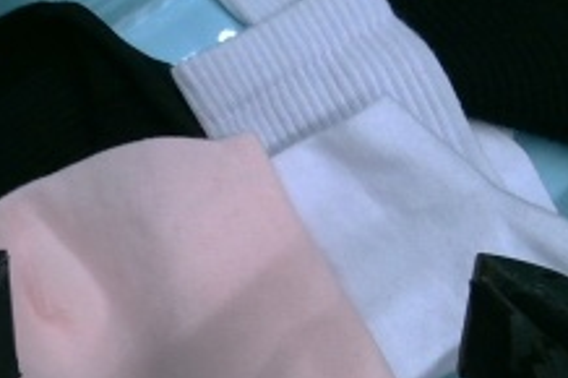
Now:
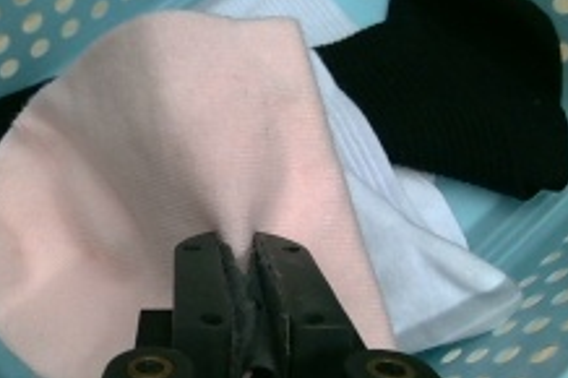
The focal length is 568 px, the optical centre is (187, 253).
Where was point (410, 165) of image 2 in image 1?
[484, 118]
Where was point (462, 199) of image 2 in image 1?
[550, 160]
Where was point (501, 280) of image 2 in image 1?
out of view
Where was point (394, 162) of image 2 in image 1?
[467, 113]
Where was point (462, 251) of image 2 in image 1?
[567, 224]
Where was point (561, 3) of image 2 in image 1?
out of view
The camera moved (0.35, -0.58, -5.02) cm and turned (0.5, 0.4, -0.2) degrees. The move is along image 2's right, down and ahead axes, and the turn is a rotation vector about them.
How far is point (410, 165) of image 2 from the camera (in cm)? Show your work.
Same point in image 1: (484, 118)
Lens distortion: small
With the camera's turn undone = (484, 118) rotated by (-0.5, -0.4, 0.2) degrees = (479, 125)
Shift in x = 479 - 410 = 69 px
Pixels from centre = 479 - 187 = 292 px
Depth = (focal length * move right - pixels from centre * move ahead) / shift = (568 * 0.35 - 292 * (-5.02)) / 69 = (198.8 - (-1465.84)) / 69 = 1664.64 / 69 = 24.1 cm
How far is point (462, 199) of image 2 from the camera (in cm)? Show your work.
Same point in image 1: (550, 160)
Lens distortion: small
With the camera's turn undone = (550, 160) rotated by (-0.5, -0.4, 0.2) degrees = (544, 167)
Shift in x = 544 - 462 = 82 px
Pixels from centre = 544 - 187 = 357 px
Depth = (focal length * move right - pixels from centre * move ahead) / shift = (568 * 0.35 - 357 * (-5.02)) / 82 = (198.8 - (-1792.14)) / 82 = 1990.94 / 82 = 24.3 cm
